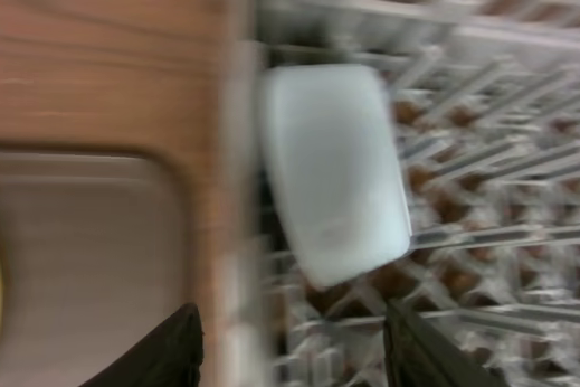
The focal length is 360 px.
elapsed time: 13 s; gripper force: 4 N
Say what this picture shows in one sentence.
A blurry close-up shows a pale, rounded rectangular object resting in a metal wire rack, with dark gripper fingers at the bottom edge.

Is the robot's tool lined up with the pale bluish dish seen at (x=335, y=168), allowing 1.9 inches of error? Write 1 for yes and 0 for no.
1

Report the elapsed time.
13 seconds

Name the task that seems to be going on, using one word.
Grasping

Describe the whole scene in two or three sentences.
A pale, smooth object with rounded corners sits in a silvery wire rack on a brown, wood-like surface. To the left is part of a flat greyish-brown item with a rounded corner, and two dark gripper fingers reach in from the bottom. The whole view is blurred.

